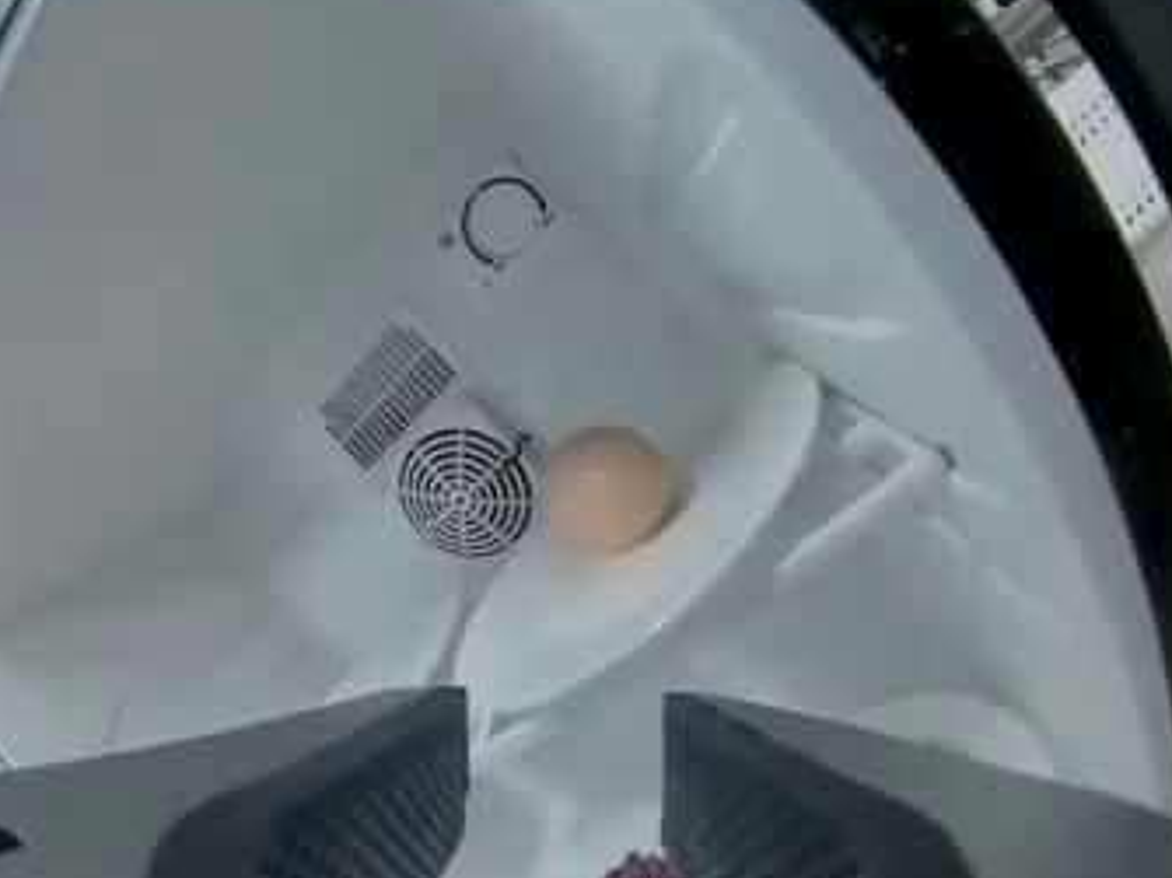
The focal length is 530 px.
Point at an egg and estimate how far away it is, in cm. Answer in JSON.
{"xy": [606, 484], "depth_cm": 16.4}
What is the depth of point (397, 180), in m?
0.238
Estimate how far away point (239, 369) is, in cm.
26.0
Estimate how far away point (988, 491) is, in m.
0.088
